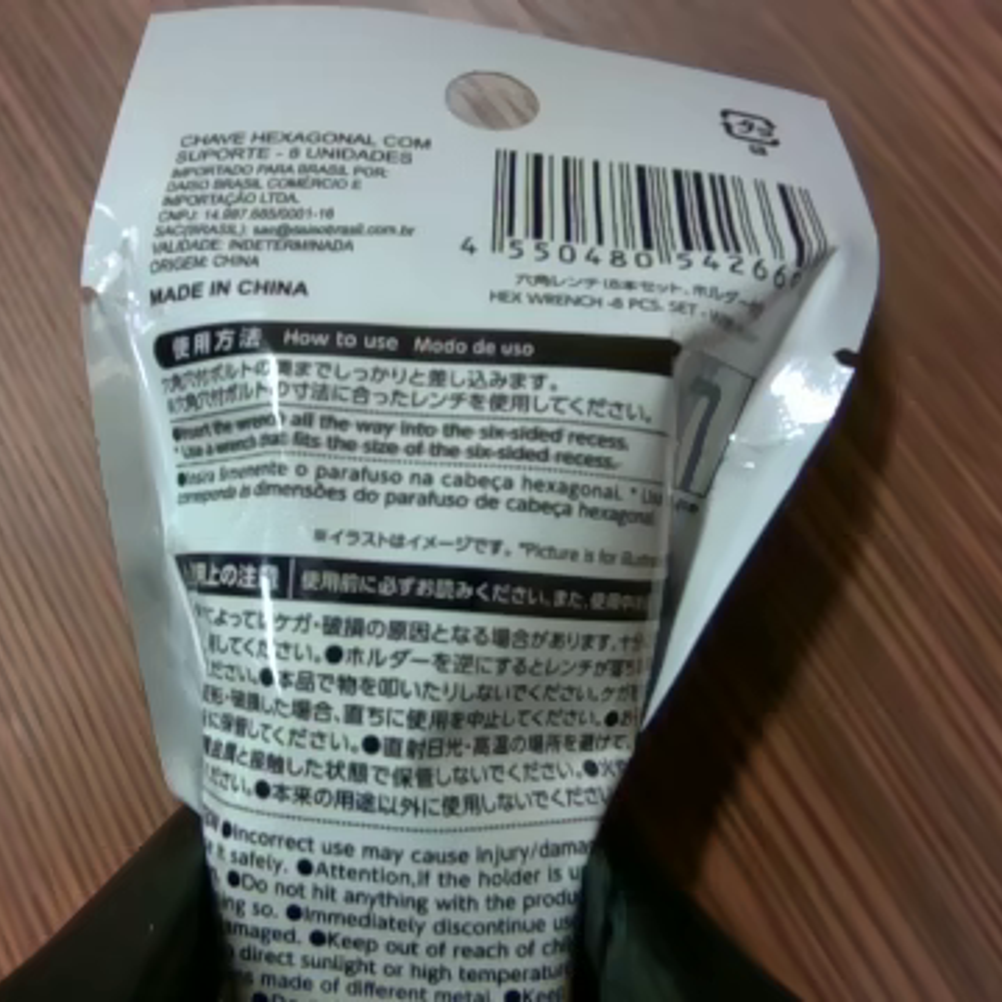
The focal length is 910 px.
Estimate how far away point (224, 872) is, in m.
0.077
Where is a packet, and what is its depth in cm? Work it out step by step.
Position in the image: (466, 338)
Opposite edges: (102, 461), (724, 585)
Size in pixels = √((724 − 102)² + (585 − 461)²) = 634 px
True size ≈ 5.8 cm
Depth = focal length × true size / size in pixels = 910 × 5.8 / 634 = 8.3 cm
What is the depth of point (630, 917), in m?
0.066
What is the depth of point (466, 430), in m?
0.076
